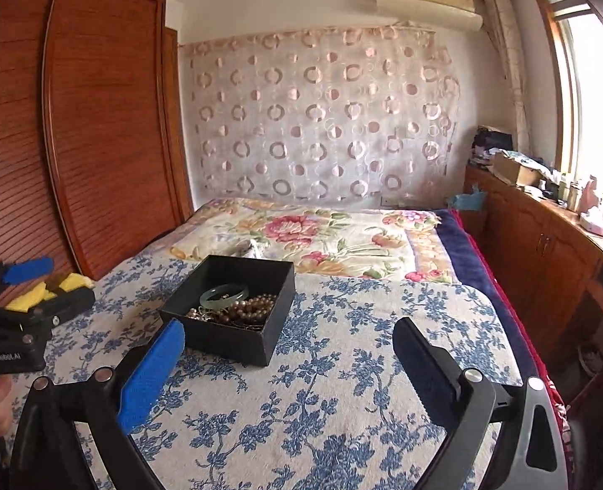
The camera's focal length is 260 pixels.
Operator: Say how far point <143, 168> is from point <420, 72>. Measure in cm.
Robot: 203.5 centimeters
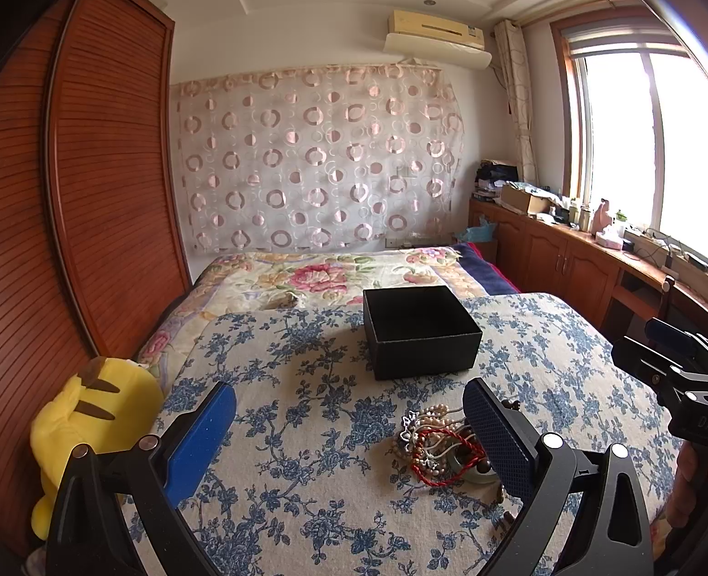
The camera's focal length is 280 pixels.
Operator: Say how far point <383, 535> is from point <583, 252>. Measure in cm.
Robot: 158.7 centimeters
